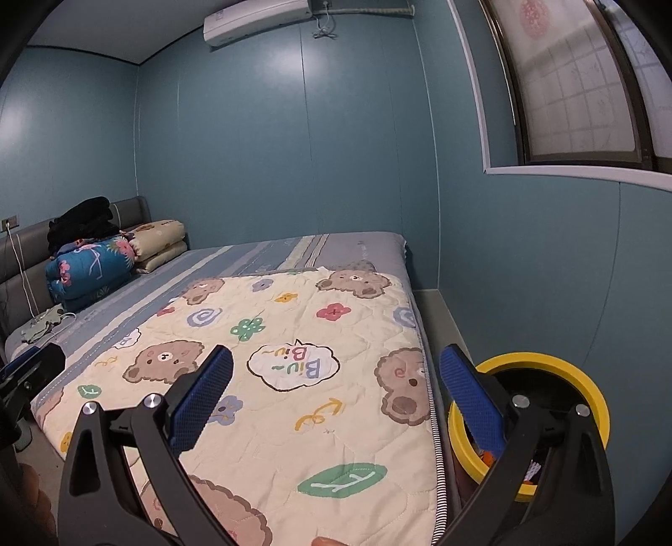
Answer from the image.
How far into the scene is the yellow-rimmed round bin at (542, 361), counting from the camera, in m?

0.3 m

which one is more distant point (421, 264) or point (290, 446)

point (421, 264)

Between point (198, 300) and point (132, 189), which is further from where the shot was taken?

point (132, 189)

